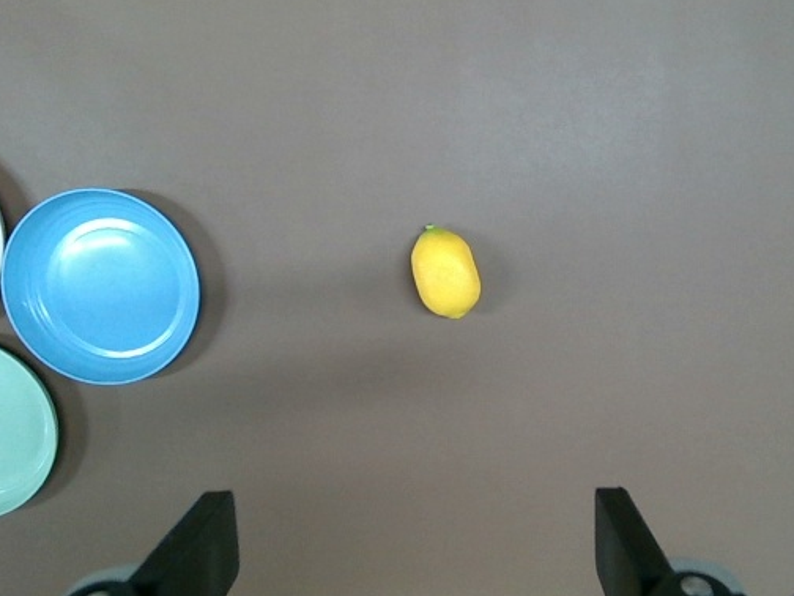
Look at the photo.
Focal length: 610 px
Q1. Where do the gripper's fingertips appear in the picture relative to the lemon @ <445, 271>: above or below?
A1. below

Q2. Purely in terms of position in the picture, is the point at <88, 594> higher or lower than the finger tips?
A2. lower

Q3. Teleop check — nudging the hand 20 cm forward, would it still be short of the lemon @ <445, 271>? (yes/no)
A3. yes

